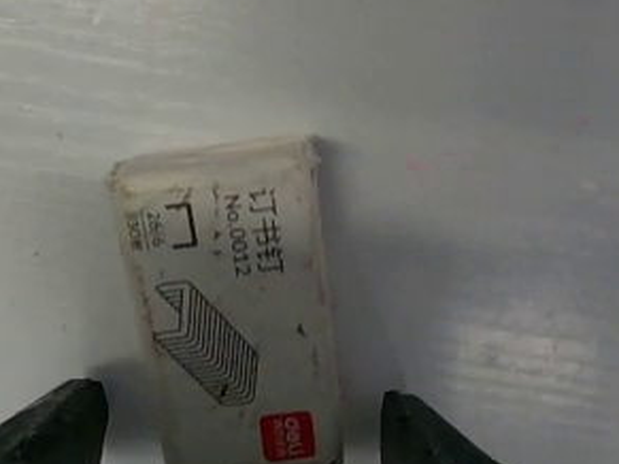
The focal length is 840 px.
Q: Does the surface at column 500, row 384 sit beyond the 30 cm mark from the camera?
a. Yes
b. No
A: b.
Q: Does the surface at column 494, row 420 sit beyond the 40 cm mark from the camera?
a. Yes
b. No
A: b.
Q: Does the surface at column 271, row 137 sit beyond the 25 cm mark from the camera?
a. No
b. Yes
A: a.
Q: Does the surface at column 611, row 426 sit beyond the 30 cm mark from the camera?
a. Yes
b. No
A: b.
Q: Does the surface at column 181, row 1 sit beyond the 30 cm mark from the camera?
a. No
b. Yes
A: a.
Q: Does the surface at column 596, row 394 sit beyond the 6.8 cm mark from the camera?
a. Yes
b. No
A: a.
